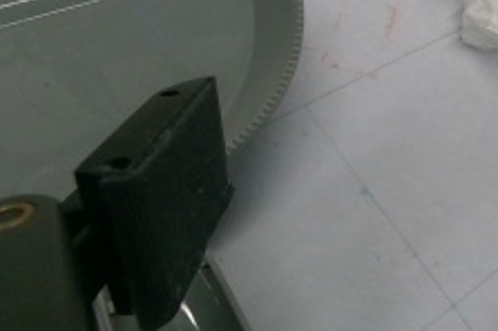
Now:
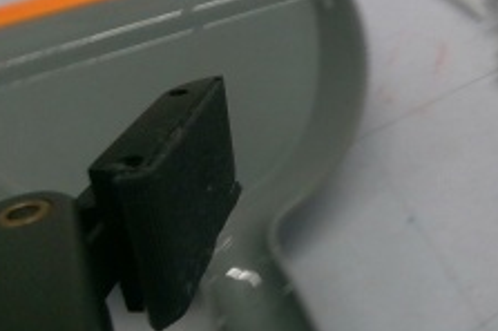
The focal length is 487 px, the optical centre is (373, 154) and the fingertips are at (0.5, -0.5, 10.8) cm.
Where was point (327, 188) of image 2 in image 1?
[262, 162]
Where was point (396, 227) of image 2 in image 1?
[347, 201]
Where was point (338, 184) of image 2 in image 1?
[276, 157]
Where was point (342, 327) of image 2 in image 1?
[284, 318]
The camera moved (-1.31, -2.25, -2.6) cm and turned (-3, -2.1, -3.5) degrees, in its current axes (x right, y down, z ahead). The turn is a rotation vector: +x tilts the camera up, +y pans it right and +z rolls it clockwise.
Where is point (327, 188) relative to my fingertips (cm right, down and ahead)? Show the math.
Match in image 1: (262, 162)
Lens distortion: small
Without the rotation = (262, 162) rotated by (3, 2.1, 3.5) degrees = (281, 130)
Disparity in y = 130 - 188 = -58 px
Pixels from centre = 130 - 154 = -24 px
Depth = (focal length × move down - pixels from centre × move ahead) / disparity = (487 × (-2.25) - (-24) × (-2.6)) / (-58) = (-1095.75 - 62.4) / (-58) = -1158.15 / (-58) = 20.0 cm
Right of the camera = (x - centre x) × depth / focal length = (327 - 373) × 20.0 / 487 = -1.9 cm
Down from the camera = (y - centre y) × depth / focal length = (188 - 154) × 20.0 / 487 = 1.4 cm
Offset = (right, down, depth) - fingertips = (-1.9, 1.4, 20.0) - (0.5, -0.5, 10.8) = (-2.4, 1.9, 9.2) cm
If I closed now, would that point be between the fingertips? no
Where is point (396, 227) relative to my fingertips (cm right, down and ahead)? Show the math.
Match in image 1: (347, 201)
Lens distortion: small
Without the rotation = (347, 201) rotated by (3, 2.1, 3.5) degrees = (363, 174)
Disparity in y = 174 - 227 = -53 px
Pixels from centre = 174 - 154 = 20 px
Depth = (focal length × move down - pixels from centre × move ahead) / disparity = (487 × (-2.25) - 20 × (-2.6)) / (-53) = (-1095.75 - (-52)) / (-53) = -1043.75 / (-53) = 19.7 cm
Right of the camera = (x - centre x) × depth / focal length = (396 - 373) × 19.7 / 487 = 0.9 cm
Down from the camera = (y - centre y) × depth / focal length = (227 - 154) × 19.7 / 487 = 3.0 cm
Offset = (right, down, depth) - fingertips = (0.9, 3.0, 19.7) - (0.5, -0.5, 10.8) = (0.4, 3.5, 8.9) cm
If I closed now, would that point be between the fingertips? no
